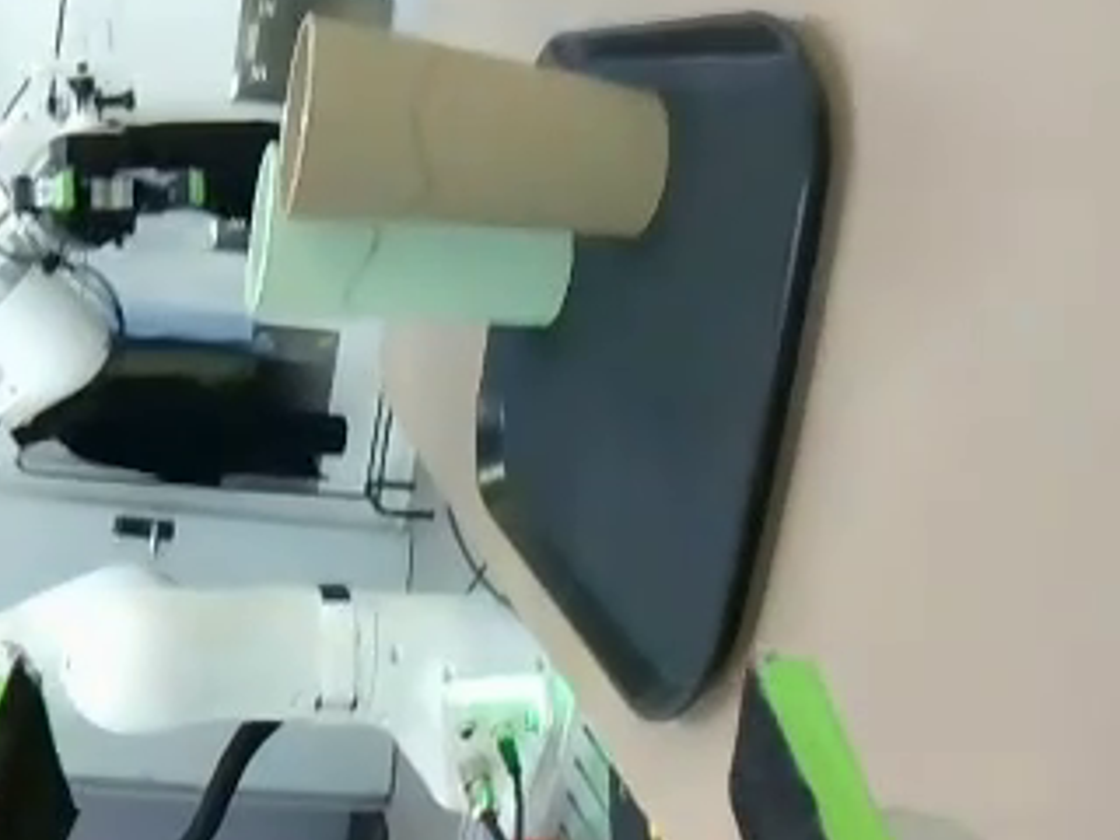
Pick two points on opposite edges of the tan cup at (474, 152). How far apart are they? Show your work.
True size ≈ 6.8 cm
Edge pixels: (471, 223), (480, 59)
Size in pixels = √((480 - 471)² + (223 - 59)²) = 164 px
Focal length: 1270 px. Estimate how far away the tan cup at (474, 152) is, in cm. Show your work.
Distance = focal length · true size / size in pixels = 1270 · 6.8 / 164 = 52.7 cm
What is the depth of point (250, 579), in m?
4.31
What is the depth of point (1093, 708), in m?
0.25
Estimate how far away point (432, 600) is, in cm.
100.3
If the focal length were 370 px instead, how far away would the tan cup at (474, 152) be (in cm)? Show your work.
Distance = focal length · true size / size in pixels = 370 · 6.8 / 164 = 15.3 cm
